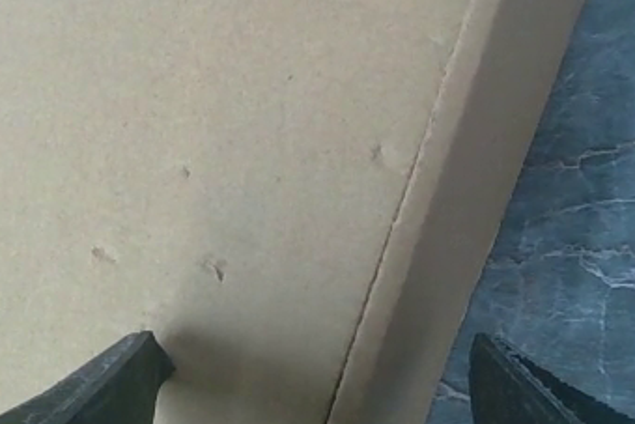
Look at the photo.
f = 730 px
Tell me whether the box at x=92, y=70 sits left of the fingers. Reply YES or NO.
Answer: YES
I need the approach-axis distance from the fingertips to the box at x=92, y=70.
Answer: 2.3 in
